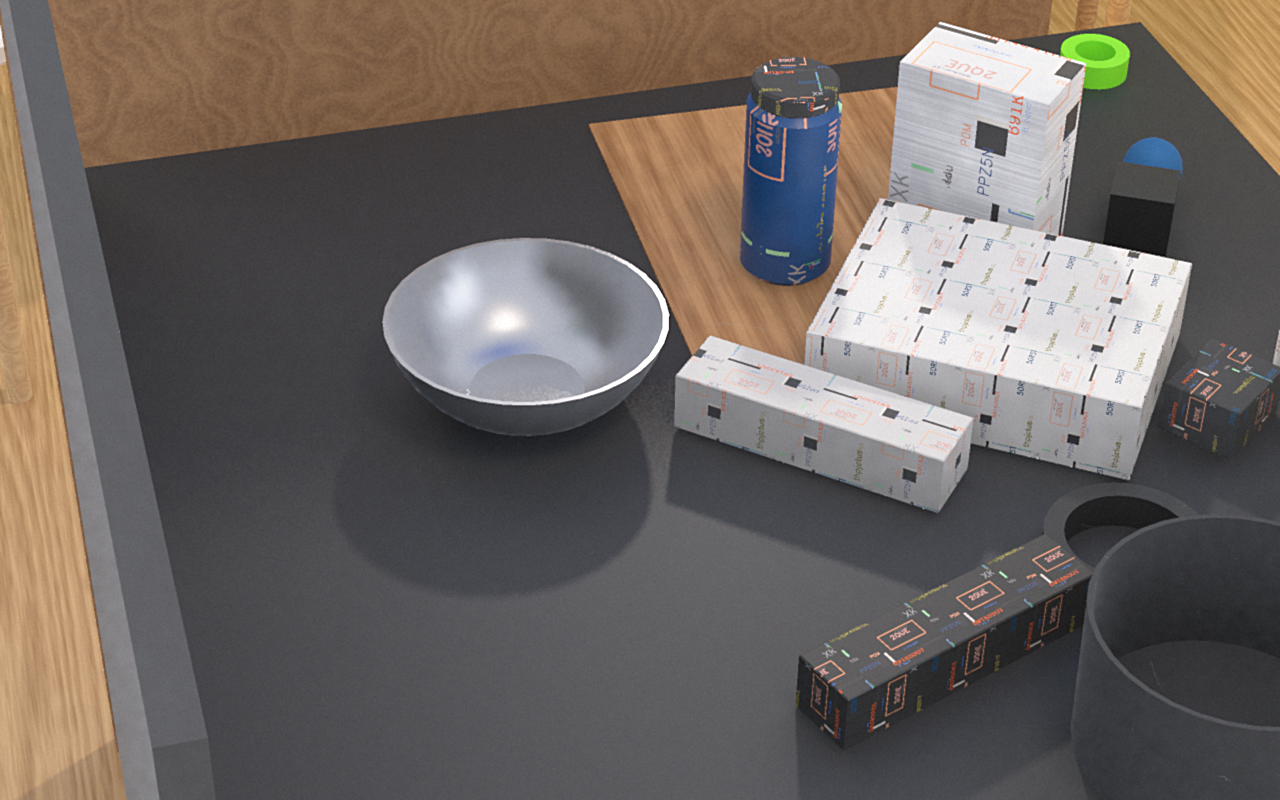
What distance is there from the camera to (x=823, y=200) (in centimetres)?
169.8

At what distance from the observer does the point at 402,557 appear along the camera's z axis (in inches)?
59.51

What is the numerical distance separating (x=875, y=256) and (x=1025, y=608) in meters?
0.326

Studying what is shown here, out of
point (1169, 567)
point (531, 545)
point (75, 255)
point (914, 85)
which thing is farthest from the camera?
point (914, 85)

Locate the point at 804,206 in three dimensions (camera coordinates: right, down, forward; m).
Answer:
(0.111, -0.130, 1.692)

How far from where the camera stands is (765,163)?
167.7 centimetres

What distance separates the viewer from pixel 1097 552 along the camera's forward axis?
4.999 ft

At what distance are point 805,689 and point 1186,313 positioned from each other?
1.582ft

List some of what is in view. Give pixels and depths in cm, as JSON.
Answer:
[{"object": "block", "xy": [1141, 208], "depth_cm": 175.9}]

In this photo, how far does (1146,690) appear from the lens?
1294mm

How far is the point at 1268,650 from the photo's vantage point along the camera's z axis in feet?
4.750

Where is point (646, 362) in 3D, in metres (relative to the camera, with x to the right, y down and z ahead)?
(0.004, -0.023, 1.569)

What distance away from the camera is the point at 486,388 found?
1638mm

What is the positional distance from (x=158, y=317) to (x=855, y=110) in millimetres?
563

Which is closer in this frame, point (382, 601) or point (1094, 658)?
point (1094, 658)

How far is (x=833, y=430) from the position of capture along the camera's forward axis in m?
1.549

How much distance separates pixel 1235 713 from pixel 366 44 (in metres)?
0.979

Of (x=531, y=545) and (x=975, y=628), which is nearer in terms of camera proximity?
(x=975, y=628)
